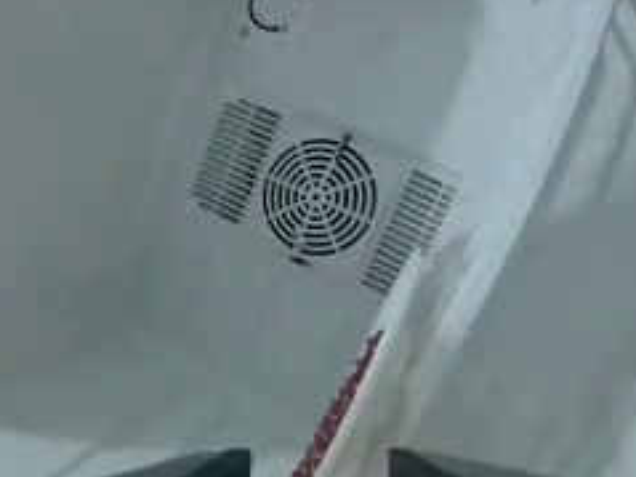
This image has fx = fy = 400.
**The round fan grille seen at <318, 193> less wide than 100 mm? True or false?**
true

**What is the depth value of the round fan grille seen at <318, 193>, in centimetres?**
Its depth is about 26.9 cm.

